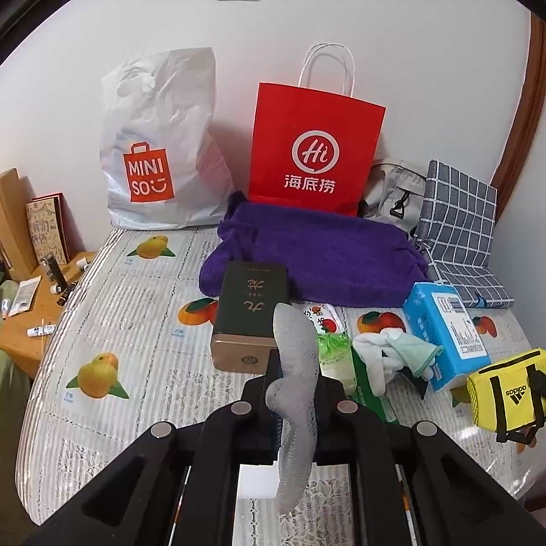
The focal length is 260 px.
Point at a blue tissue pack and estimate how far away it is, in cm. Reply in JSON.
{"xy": [443, 331], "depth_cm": 29.7}
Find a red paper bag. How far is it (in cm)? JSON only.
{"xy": [317, 148], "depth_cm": 40.6}
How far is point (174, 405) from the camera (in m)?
0.236
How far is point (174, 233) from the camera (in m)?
0.432
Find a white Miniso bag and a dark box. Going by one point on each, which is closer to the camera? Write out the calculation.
White Miniso bag: pixel (161, 148), depth ≈ 29.8 cm
Dark box: pixel (250, 316), depth ≈ 26.0 cm
Comparison: 26.0 < 29.8
Closer to the camera: dark box
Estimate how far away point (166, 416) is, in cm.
22.5
